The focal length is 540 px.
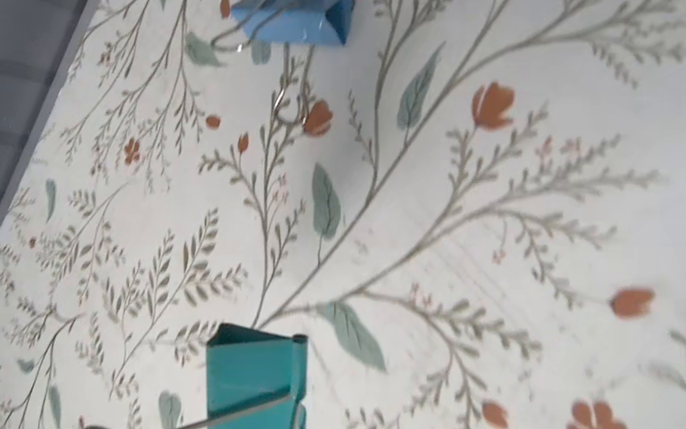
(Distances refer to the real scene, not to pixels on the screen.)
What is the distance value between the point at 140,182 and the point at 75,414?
15.6 centimetres

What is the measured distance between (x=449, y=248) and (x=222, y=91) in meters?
0.14

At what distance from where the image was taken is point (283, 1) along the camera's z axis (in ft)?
0.76

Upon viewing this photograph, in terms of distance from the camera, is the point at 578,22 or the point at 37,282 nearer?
the point at 578,22

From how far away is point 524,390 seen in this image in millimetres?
196

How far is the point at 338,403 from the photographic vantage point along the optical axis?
233mm

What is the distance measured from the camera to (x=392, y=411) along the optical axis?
22.0 centimetres

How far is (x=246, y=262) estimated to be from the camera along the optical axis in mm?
262

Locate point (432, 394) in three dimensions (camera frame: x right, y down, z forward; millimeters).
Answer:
(33, 65, 212)

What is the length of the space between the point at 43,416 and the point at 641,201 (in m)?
0.38

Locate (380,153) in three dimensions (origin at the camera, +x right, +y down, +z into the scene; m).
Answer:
(0.013, -0.022, 0.226)

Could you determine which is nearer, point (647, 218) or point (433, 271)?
point (647, 218)

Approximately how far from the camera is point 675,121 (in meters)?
0.18

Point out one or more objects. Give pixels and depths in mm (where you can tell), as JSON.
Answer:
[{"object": "floral table", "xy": [614, 159], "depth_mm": 186}, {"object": "blue binder clip", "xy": [298, 10], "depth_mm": 222}, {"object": "teal binder clip", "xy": [255, 427]}]

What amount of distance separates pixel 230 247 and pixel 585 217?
15.6cm

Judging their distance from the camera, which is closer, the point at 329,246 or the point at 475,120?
the point at 475,120

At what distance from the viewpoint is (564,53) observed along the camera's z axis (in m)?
0.19

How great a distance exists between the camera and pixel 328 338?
0.24m
